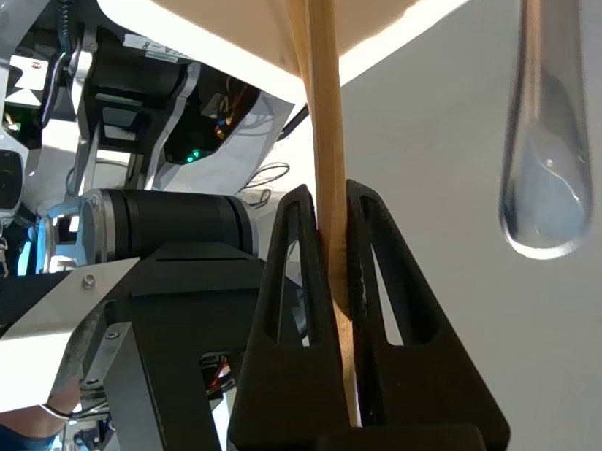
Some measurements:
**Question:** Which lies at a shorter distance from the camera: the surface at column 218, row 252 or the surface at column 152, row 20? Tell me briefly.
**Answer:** Should be the surface at column 152, row 20.

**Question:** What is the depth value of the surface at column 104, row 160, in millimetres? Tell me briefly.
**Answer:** Around 756 millimeters.

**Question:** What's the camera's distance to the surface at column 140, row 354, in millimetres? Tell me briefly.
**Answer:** 370 millimeters, roughly.

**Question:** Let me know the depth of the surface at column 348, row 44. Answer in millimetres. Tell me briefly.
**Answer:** Looks like 136 millimeters.

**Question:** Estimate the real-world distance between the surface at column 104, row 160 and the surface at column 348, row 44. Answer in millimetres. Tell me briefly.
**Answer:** Around 705 millimeters.

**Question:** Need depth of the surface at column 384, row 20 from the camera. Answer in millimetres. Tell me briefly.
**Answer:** Close to 129 millimeters.

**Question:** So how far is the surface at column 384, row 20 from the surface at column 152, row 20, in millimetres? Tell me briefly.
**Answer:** Somewhere around 61 millimeters.

